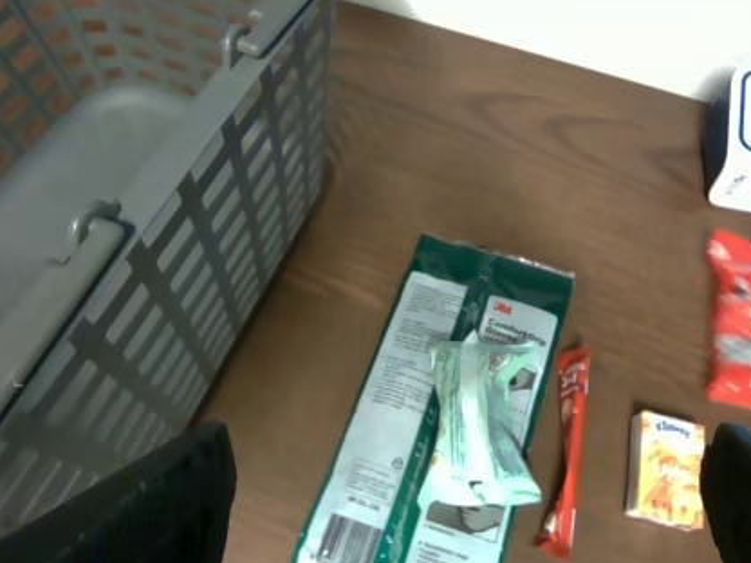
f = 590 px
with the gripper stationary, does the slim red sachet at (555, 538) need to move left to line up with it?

Yep

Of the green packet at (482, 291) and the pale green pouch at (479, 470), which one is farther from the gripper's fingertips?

The green packet

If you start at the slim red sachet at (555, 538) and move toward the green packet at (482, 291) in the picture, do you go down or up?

Up

